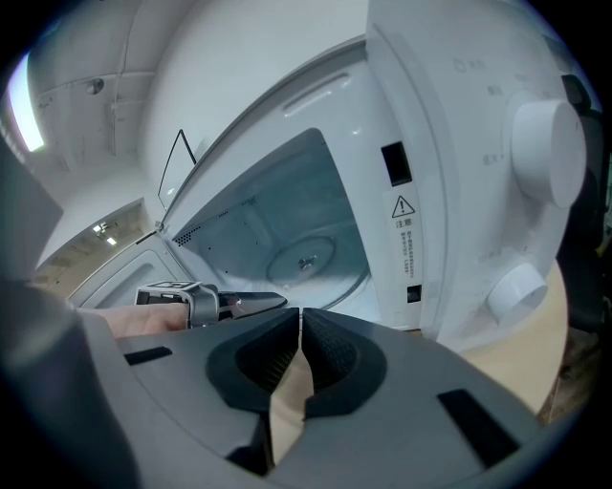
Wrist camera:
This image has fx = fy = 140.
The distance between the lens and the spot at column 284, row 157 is 9.4 cm.
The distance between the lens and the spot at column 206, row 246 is 25.9 cm.
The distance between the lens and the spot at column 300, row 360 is 16.5 cm.
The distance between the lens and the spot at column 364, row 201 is 8.1 cm.
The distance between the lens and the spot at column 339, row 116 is 6.0 cm.
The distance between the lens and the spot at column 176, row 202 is 13.5 cm.
